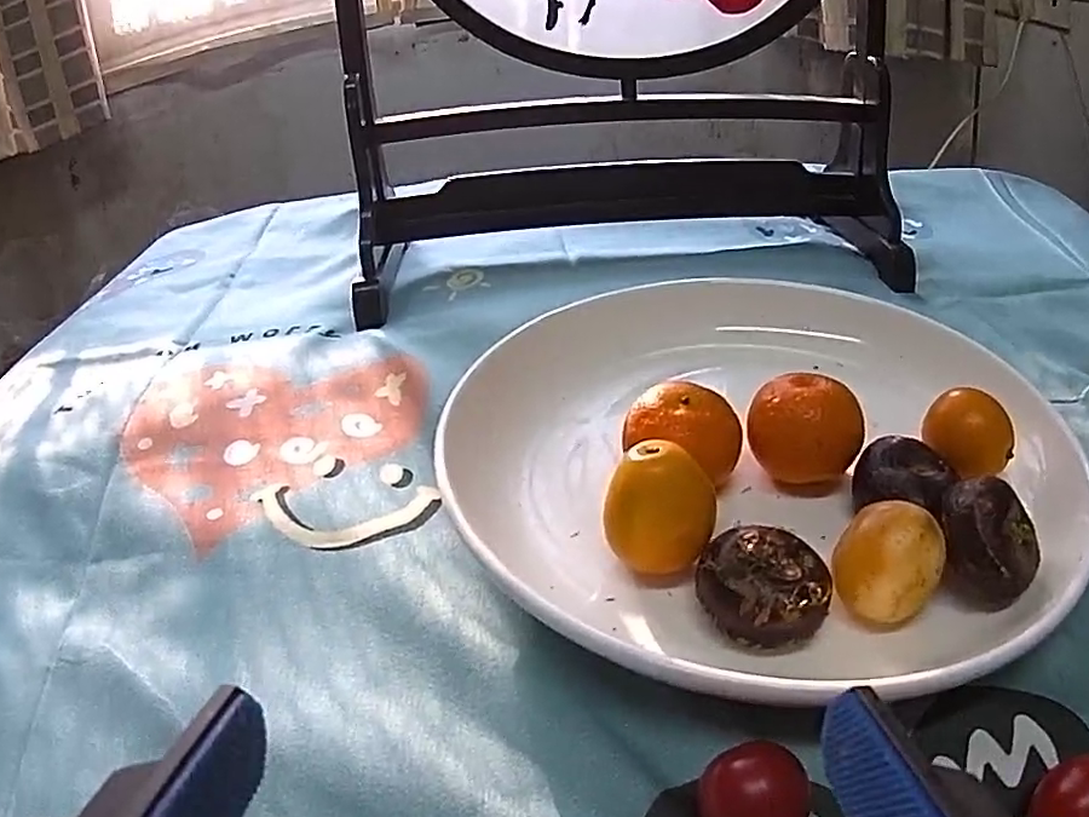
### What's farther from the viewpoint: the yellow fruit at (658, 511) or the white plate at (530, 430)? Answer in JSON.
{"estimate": "white plate"}

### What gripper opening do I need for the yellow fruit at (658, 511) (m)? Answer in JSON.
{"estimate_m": 0.035}

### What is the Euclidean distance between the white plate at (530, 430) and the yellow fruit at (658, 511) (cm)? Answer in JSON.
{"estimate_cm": 9.5}

